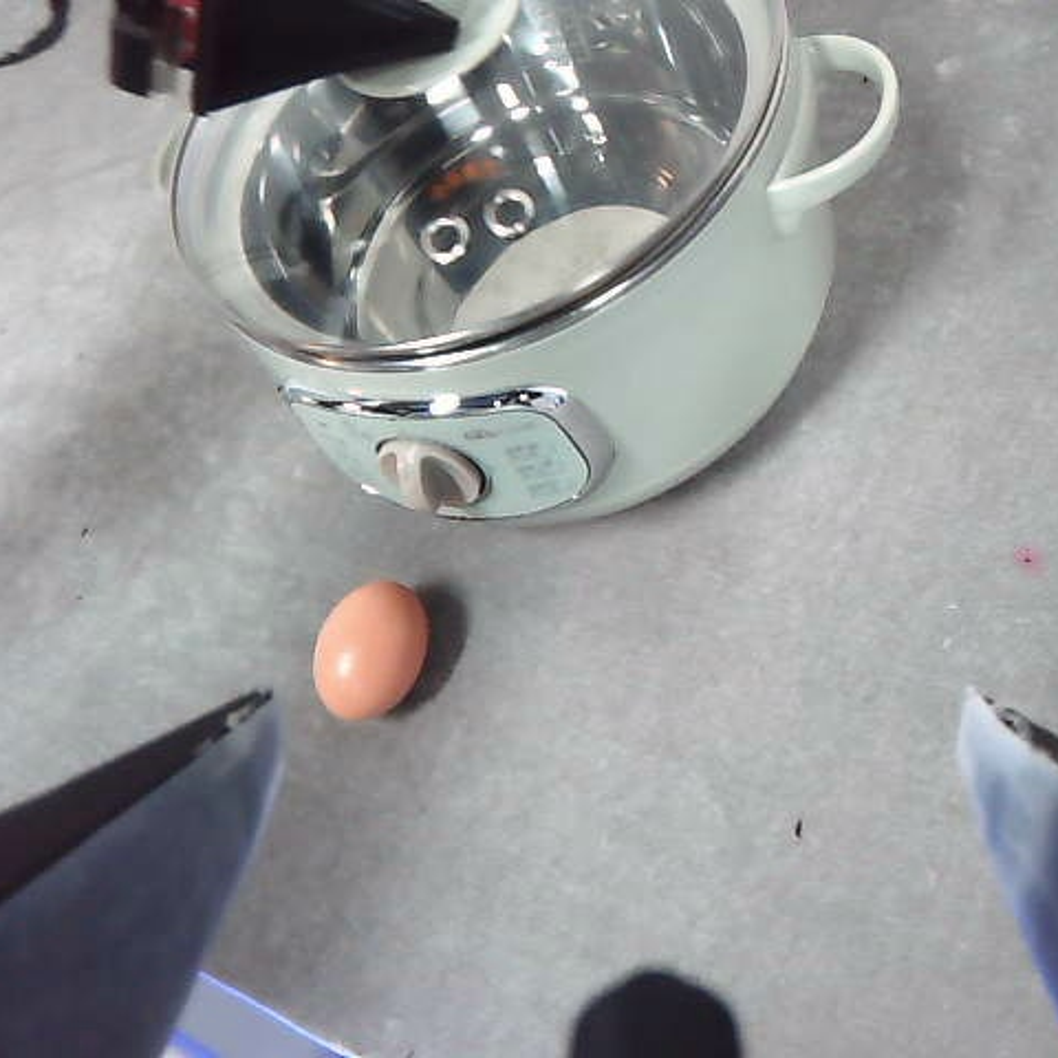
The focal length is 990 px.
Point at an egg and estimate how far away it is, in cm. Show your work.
Position in the image: (373, 649)
Edge pixels: (361, 720), (381, 580)
Apparent size = √((381 - 361)² + (720 - 580)²) = 141 px
Real size ≈ 5.7 cm
Depth = focal length · real size / apparent size = 990 · 5.7 / 141 = 40.0 cm
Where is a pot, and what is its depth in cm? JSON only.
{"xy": [693, 331], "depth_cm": 33.9}
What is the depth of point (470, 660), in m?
0.419
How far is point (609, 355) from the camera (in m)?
0.327
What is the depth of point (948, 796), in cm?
34.5
